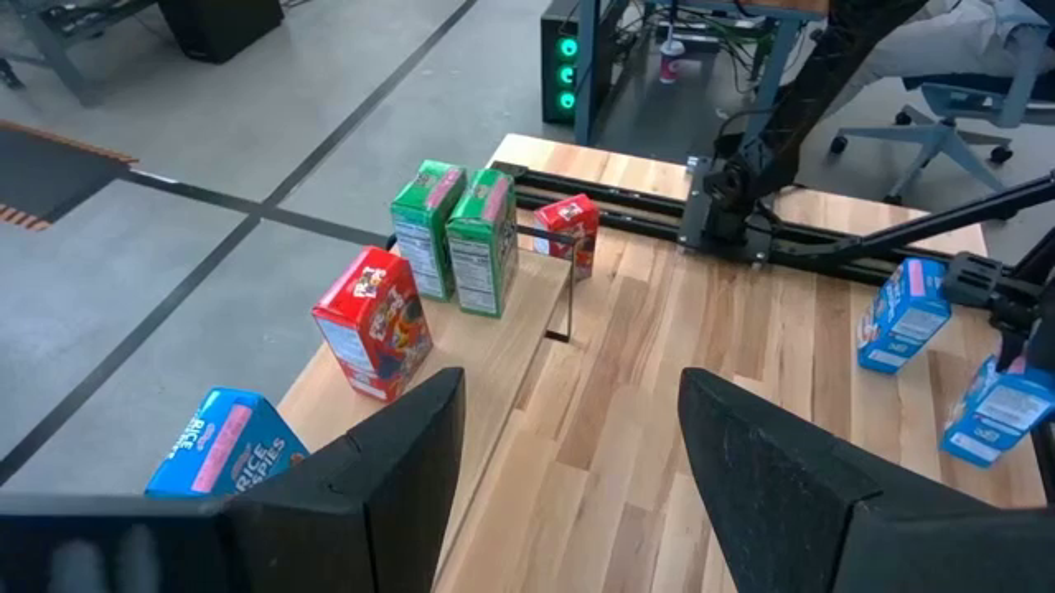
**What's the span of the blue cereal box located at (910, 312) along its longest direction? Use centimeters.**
14.0

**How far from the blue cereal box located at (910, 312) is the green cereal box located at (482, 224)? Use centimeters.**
46.8

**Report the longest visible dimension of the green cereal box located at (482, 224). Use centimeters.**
13.6

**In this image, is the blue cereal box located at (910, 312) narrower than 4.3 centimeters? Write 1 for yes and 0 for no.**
0

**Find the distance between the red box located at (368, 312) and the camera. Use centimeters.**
38.8

